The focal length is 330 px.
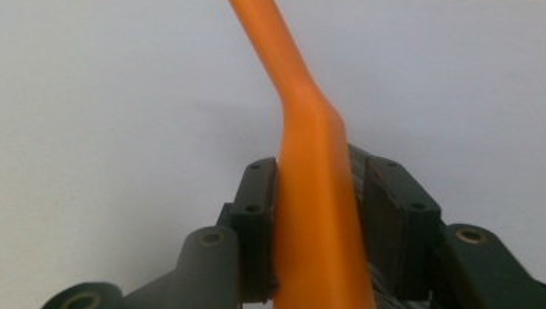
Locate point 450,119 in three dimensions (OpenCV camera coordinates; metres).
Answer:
(0.104, -0.020, 0.188)

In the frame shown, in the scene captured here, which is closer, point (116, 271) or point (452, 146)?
point (116, 271)

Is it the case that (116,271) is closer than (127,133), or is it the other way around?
(116,271)

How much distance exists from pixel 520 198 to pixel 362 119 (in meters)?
0.090

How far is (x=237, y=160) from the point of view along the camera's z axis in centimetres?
18.8

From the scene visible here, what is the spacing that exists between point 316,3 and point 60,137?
0.219 meters

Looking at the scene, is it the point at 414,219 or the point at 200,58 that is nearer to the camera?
the point at 414,219

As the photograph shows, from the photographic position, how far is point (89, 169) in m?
0.197

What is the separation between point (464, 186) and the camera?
0.161m

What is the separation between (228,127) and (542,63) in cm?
20.6

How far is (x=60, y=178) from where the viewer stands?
195 mm

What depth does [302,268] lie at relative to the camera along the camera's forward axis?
0.256ft

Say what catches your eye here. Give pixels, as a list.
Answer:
- orange brush (311, 134)

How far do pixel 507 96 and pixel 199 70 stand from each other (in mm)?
203

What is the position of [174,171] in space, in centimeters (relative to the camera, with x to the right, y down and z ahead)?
(-5.5, 1.0, 18.9)

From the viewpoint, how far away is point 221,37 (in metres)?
0.268

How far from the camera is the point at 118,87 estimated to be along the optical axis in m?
0.244

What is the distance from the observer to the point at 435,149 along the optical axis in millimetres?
176
